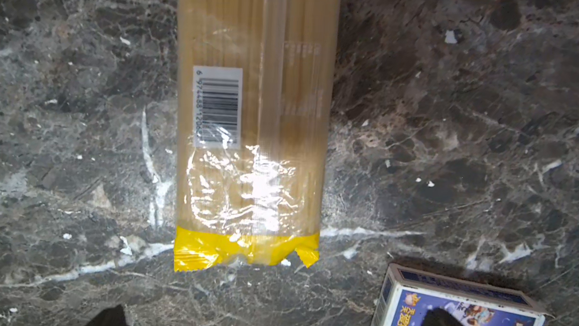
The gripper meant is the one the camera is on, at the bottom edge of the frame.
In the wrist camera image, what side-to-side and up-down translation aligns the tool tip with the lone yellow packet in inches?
left by 0.4 inches, up by 2.3 inches

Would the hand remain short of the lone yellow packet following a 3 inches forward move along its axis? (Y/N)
Y

